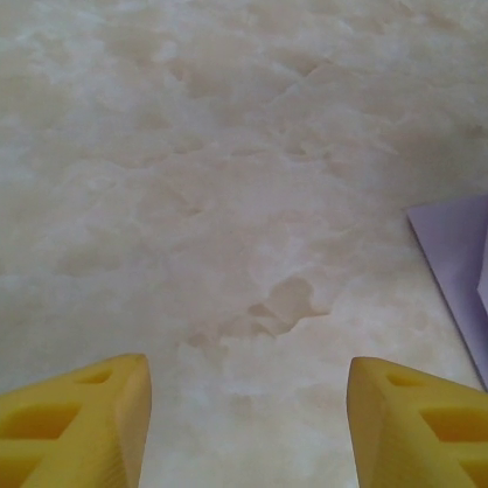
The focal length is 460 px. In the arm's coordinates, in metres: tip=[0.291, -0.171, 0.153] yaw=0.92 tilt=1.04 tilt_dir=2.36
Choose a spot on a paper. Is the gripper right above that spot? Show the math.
Paper: pixel (467, 236)
Spot straight below the gripper: (184, 449)
Error right in the picture ≈ 0.174 m
Error up in the picture ≈ 0.129 m
Picture right, in the arm's axes = (cos(yaw), sin(yaw)) = (cos(0.92), sin(0.92)) = (0.606, 0.796)
Picture up, in the arm's axes = (-sin(yaw), cos(yaw)) = (-0.796, 0.606)
Move = error right × picture right + error up × picture up = 0.174 × (0.606, 0.796) + 0.129 × (-0.796, 0.606) = (0.003, 0.217) m
Goal = tip + move = (0.291, -0.171) + (0.003, 0.217) = (0.294, 0.046) m
Distance to move = √(0.003² + 0.217²) = 0.217 m
Lined up (within 0.02 m)? 0.217 ≥ 0.02, so no
